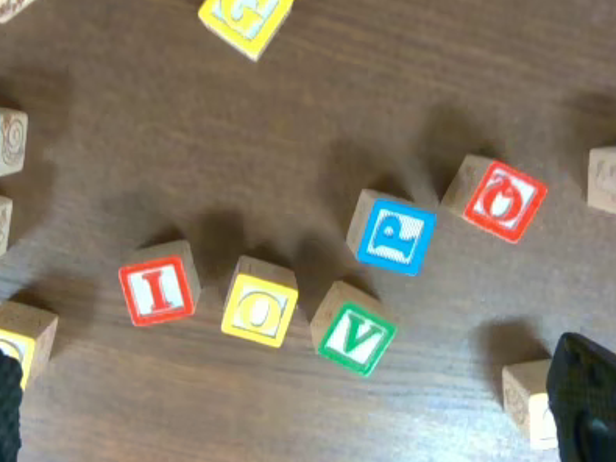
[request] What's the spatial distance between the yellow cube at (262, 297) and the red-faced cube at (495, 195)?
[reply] It's about 0.117 m.
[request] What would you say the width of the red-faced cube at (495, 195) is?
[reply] Close to 0.039 m.
